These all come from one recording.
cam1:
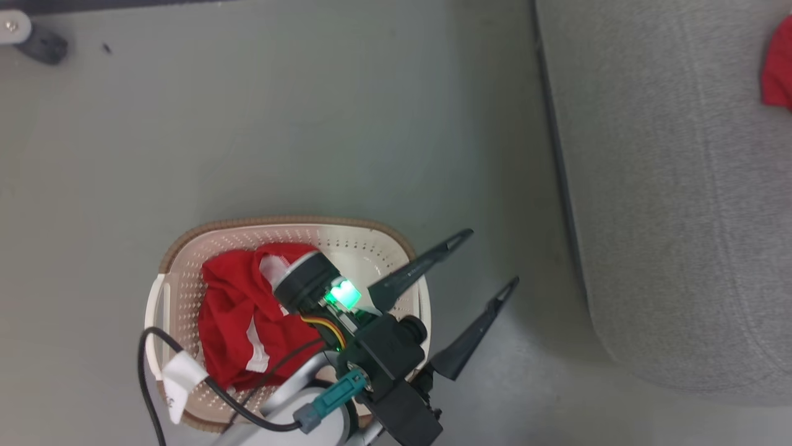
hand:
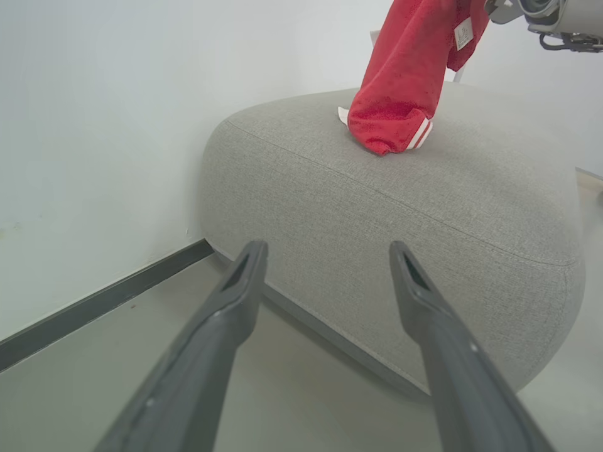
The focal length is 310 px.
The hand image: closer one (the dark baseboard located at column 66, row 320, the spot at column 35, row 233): the spot at column 35, row 233
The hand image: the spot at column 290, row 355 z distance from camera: 53 cm
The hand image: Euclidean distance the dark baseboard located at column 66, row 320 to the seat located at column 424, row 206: 57 cm
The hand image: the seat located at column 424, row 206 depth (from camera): 34 cm
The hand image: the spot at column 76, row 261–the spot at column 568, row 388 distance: 89 cm
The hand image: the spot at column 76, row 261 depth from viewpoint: 48 cm
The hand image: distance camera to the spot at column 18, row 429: 39 cm
